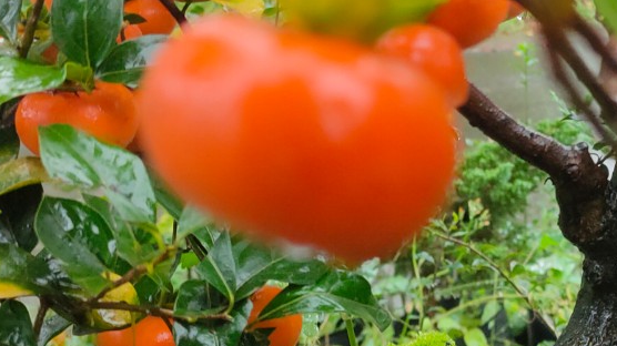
The ripe orange fruit seen at (296,134) has a depth from the camera of 11.2 cm.
End to end, the ripe orange fruit seen at (296,134) spans about 3.4 cm.
